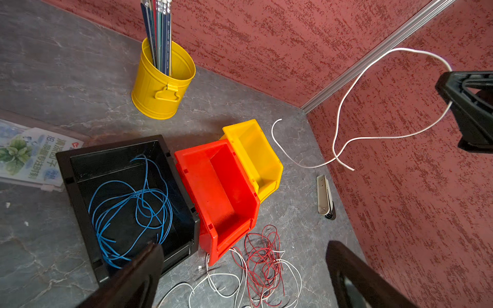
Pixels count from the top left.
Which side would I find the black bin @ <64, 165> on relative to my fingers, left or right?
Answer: Left.
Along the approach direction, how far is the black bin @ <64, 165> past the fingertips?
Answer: ~102 mm.
